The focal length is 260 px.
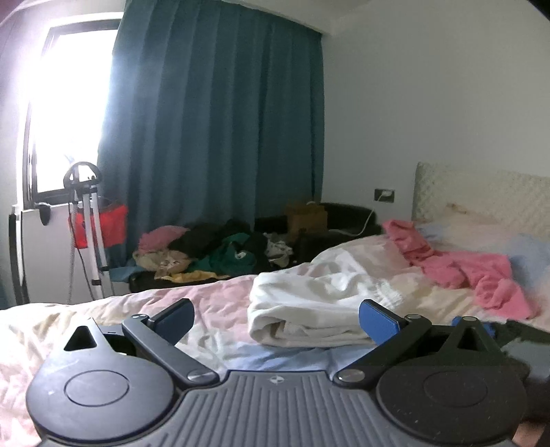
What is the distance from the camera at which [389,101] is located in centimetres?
151.7

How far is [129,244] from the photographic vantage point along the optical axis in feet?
4.93

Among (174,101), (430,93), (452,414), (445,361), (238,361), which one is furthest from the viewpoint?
(174,101)

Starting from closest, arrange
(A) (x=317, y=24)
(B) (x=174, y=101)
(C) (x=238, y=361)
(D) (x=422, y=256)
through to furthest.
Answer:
(C) (x=238, y=361)
(D) (x=422, y=256)
(B) (x=174, y=101)
(A) (x=317, y=24)

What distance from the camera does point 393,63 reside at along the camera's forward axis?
1416 millimetres

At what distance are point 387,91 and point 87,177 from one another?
1994 mm

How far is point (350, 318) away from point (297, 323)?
139 mm

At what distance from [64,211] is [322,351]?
1772 mm

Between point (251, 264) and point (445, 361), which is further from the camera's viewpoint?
point (251, 264)

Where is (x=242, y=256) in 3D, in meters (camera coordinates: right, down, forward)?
(-0.193, 0.090, 1.402)

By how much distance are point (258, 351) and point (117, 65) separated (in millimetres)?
1881

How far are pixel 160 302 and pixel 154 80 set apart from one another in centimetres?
154.8

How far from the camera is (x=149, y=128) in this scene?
56.89 inches

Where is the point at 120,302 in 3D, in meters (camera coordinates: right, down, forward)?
(-0.436, 0.174, 0.608)

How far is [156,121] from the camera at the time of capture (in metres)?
1.46

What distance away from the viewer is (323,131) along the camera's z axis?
215.8cm

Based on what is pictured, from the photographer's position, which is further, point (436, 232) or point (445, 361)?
point (436, 232)

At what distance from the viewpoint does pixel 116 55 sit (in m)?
1.15

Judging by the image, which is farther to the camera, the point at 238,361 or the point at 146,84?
the point at 146,84

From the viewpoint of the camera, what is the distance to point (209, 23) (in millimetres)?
1422

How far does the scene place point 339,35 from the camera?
5.763 ft

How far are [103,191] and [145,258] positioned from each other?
1.780 feet

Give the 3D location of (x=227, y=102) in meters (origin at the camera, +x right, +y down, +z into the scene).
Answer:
(-0.371, -1.021, 1.693)
